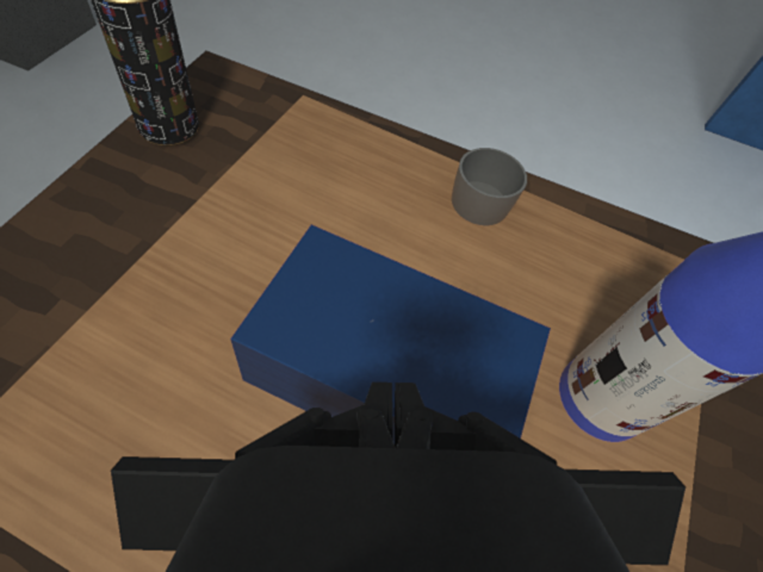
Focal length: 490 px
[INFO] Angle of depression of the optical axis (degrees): 57
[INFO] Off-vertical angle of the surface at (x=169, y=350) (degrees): 90
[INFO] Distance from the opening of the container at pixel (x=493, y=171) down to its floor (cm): 3.8
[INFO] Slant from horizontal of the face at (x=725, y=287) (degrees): 65
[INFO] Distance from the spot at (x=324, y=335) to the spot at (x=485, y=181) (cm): 25.5
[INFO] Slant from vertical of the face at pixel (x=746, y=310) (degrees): 25
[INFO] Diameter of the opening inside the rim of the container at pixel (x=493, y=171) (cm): 5.5
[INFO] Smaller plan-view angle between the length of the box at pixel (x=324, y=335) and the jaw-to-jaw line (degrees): 22
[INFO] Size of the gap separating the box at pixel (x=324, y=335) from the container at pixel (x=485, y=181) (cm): 11.7
